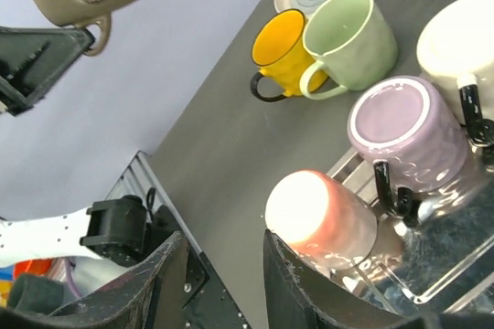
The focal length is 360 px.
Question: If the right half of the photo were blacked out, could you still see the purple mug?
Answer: no

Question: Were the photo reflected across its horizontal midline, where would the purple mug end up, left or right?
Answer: right

